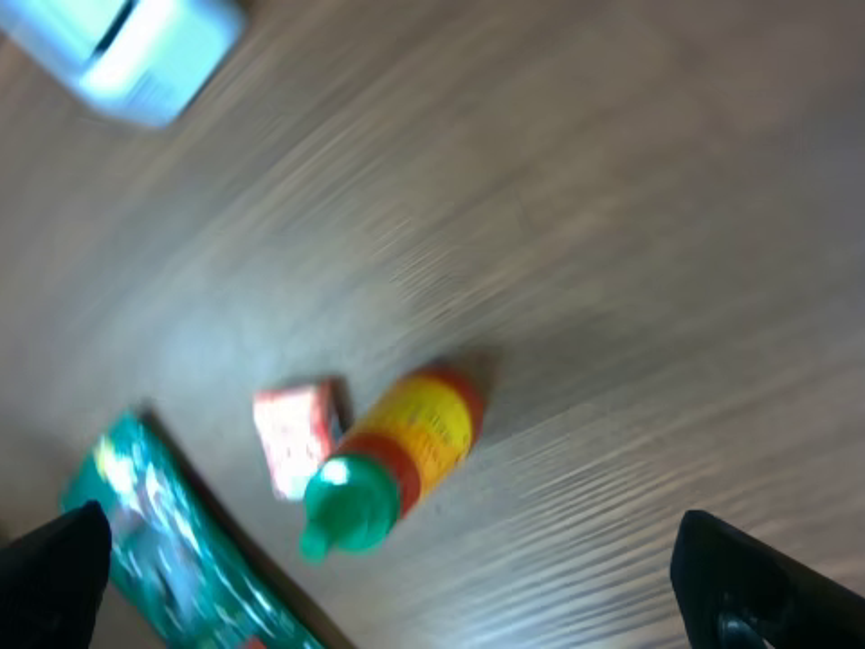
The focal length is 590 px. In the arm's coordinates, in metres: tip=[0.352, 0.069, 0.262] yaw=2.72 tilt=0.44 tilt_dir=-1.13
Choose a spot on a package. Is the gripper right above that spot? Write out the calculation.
Package: at (186, 579)
Going straight down, the gripper lands at: (547, 317)
Error right in the image ≈ -0.267 m
Error up in the image ≈ -0.224 m
Image right, in the arm's axes = (cos(yaw), sin(yaw)) = (cos(2.72), sin(2.72)) = (-0.912, 0.409)
Image up, in the arm's axes = (-sin(yaw), cos(yaw)) = (-0.409, -0.912)
Move = error right · image right + error up · image up = -0.267 · (-0.912, 0.409) + (-0.224) · (-0.409, -0.912) = (0.335, 0.095) m
New position = tip + move = (0.352, 0.069) + (0.335, 0.095) = (0.687, 0.164) m
Length of the move = √(0.335² + 0.095²) = 0.348 m
Lined up (within 0.02 m)? 0.348 ≥ 0.02, so no
